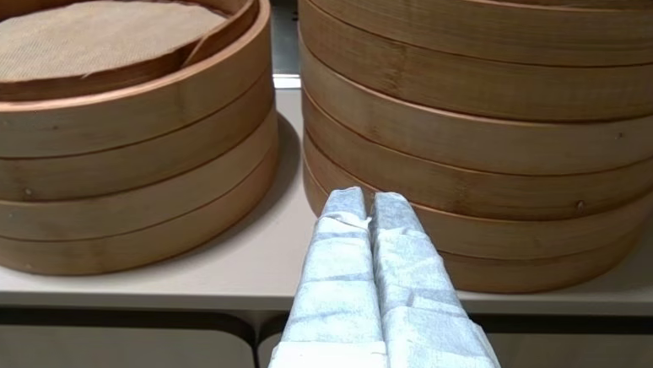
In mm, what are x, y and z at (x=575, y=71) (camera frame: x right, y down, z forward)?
(120, -54, 270)

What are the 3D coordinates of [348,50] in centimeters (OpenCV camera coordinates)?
(1.2, -7.5, 31.9)

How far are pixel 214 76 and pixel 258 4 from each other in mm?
95

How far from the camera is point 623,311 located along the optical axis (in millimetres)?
374

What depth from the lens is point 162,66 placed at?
33.4 centimetres

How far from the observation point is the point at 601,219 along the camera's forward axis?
33.9cm

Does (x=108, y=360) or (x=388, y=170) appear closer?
(x=388, y=170)

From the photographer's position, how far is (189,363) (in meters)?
0.418

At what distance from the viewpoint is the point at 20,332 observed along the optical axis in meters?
0.407

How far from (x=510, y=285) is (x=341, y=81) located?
18.2cm

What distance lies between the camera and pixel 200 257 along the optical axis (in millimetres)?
407

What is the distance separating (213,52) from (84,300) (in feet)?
0.652

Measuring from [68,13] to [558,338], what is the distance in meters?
0.497

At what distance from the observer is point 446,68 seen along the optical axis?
28.5 centimetres

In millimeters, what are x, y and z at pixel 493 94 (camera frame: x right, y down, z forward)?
(85, -45, 285)

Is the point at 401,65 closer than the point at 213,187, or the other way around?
the point at 401,65

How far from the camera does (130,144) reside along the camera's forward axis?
0.337m

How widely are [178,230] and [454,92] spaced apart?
8.57 inches

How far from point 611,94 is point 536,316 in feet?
0.617

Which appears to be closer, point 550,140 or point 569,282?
point 550,140

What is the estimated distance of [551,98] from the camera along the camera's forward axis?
11.01 inches
